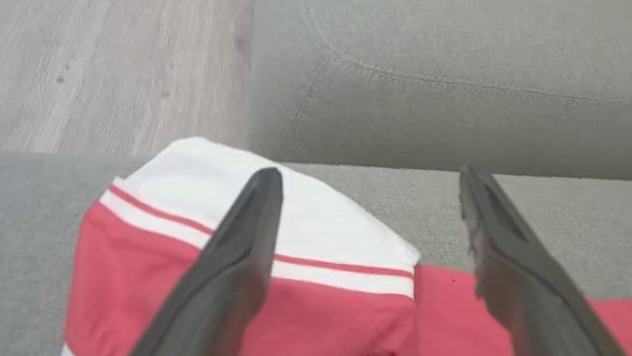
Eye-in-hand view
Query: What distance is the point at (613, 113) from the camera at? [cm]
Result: 48.1 centimetres
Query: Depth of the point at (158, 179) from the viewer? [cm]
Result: 24.8 centimetres
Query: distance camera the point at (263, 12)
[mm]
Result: 565 millimetres
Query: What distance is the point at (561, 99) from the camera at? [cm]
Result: 46.5 centimetres
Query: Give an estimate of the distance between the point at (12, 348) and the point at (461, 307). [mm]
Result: 205 millimetres
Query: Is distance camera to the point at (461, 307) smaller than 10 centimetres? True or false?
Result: false
